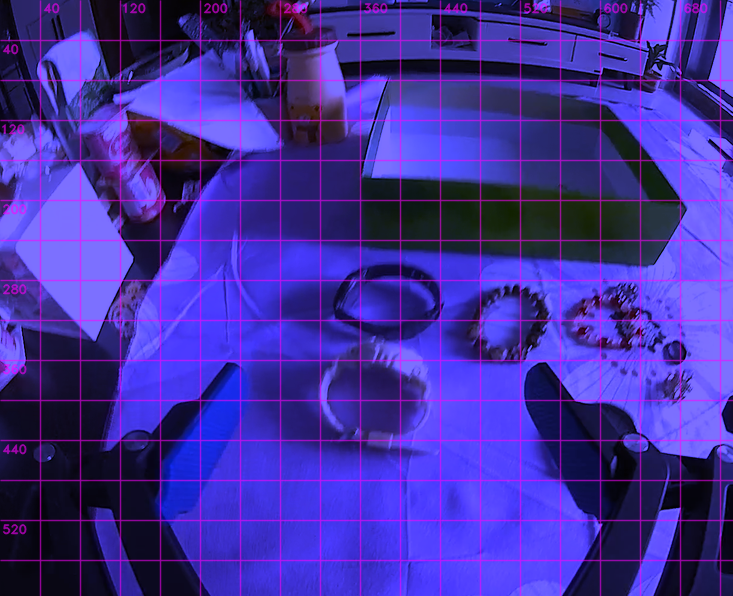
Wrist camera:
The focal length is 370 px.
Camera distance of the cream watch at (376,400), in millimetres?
225

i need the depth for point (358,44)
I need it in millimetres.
1500

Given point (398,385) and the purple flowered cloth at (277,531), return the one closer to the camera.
purple flowered cloth at (277,531)

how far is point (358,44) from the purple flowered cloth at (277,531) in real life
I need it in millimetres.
1908

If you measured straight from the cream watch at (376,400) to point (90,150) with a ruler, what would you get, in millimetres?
356

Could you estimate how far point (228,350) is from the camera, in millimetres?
251

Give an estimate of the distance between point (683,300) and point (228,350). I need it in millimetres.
388

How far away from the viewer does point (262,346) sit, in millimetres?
251

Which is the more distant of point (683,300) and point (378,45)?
point (378,45)

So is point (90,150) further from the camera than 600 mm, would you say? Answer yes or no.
no

